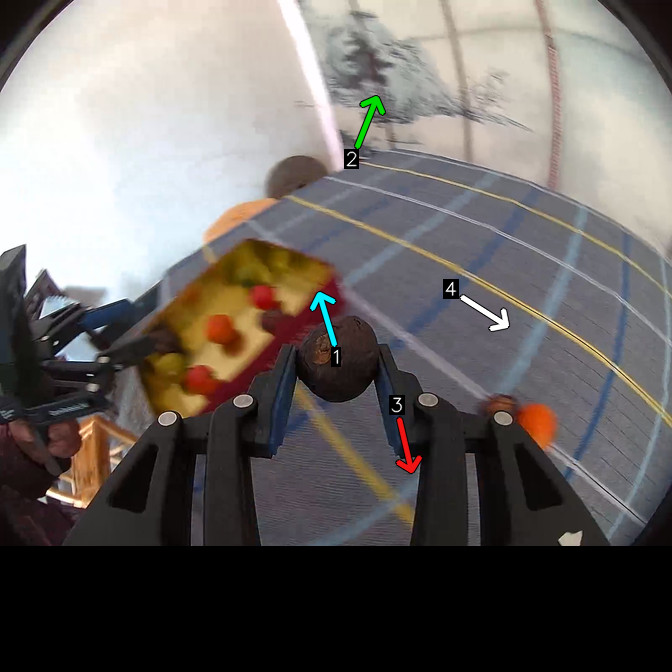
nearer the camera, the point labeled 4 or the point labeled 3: The point labeled 3.
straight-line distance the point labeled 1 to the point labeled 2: 1373 mm.
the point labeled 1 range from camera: 243 mm.
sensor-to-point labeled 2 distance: 1123 mm.
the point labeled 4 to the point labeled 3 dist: 158 mm.
